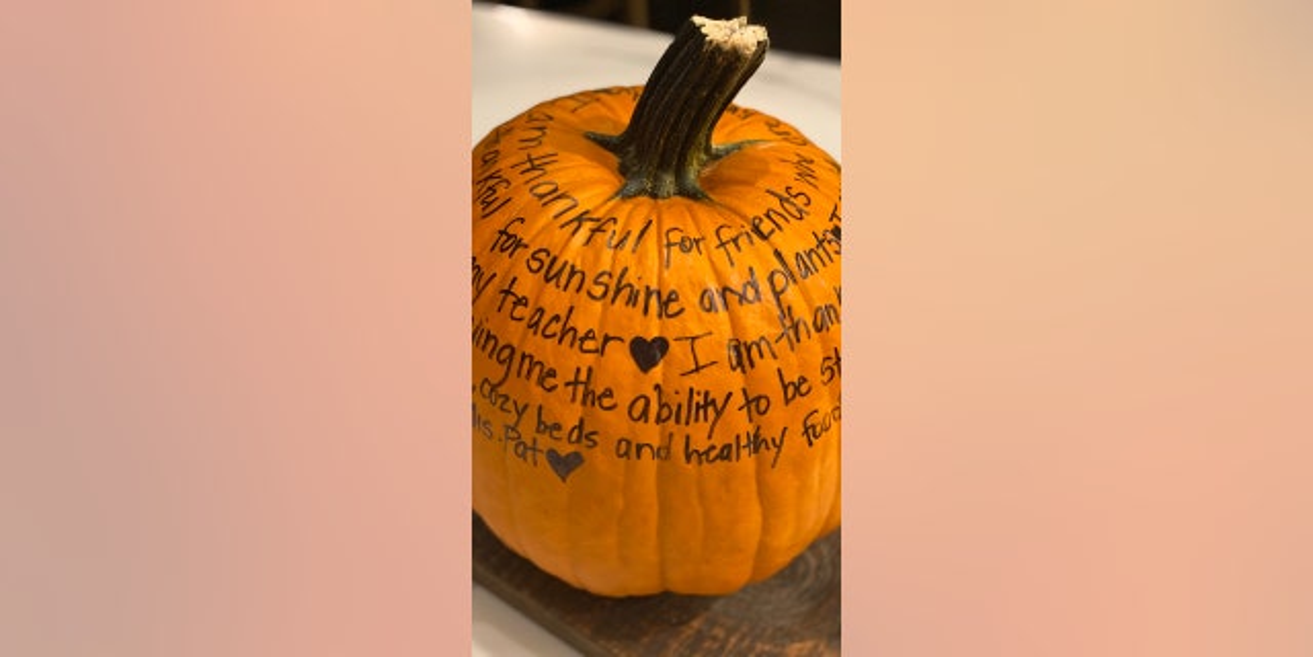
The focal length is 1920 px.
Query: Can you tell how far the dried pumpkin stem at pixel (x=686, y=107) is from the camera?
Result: Approx. 81.6 centimeters.
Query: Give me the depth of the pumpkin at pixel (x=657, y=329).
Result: Approx. 79.6 centimeters.
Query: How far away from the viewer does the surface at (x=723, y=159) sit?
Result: Approx. 86.2 centimeters.
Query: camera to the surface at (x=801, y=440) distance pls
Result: Approx. 82.3 centimeters.
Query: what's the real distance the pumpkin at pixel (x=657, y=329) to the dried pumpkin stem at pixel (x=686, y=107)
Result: Approx. 9.7 centimeters.
